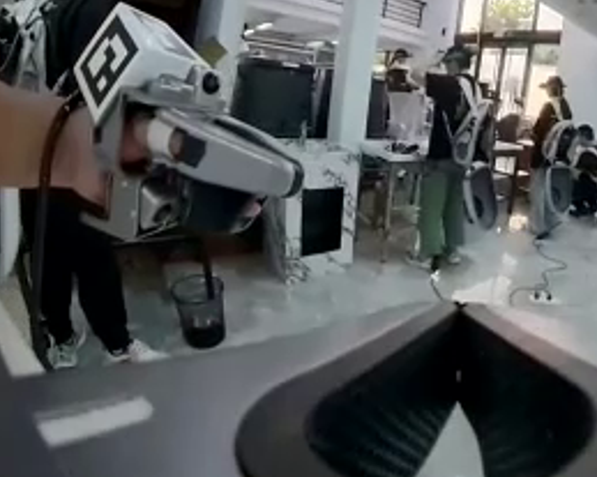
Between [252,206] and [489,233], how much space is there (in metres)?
3.203

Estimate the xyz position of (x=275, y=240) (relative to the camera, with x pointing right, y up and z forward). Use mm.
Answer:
(-147, -15, 2420)

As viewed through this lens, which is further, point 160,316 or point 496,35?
point 496,35

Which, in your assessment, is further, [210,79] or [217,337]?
[217,337]

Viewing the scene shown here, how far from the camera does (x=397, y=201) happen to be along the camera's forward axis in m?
2.992

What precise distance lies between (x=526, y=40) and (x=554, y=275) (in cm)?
361.1

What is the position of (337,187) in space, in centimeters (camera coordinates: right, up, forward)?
(23.5, 31.2, 222.3)

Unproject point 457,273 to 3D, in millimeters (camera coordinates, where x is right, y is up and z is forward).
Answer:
(1095, -293, 2368)

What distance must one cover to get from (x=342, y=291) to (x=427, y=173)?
0.953 meters

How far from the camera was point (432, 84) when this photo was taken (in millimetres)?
2015

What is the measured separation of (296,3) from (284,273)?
25.931 feet

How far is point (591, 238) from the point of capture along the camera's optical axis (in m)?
2.717

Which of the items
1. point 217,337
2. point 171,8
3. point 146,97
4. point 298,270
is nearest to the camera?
point 146,97

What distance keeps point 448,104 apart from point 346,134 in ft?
2.785

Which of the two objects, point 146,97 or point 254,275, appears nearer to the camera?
point 146,97

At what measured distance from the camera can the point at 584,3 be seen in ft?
8.800

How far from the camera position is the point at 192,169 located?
0.825 feet

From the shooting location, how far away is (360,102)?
2497 millimetres

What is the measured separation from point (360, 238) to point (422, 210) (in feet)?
2.387

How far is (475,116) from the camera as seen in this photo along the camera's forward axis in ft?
6.286

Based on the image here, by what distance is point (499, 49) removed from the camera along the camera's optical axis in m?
3.947

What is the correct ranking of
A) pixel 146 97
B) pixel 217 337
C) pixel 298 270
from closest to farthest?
pixel 146 97 → pixel 217 337 → pixel 298 270

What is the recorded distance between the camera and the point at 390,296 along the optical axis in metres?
2.173
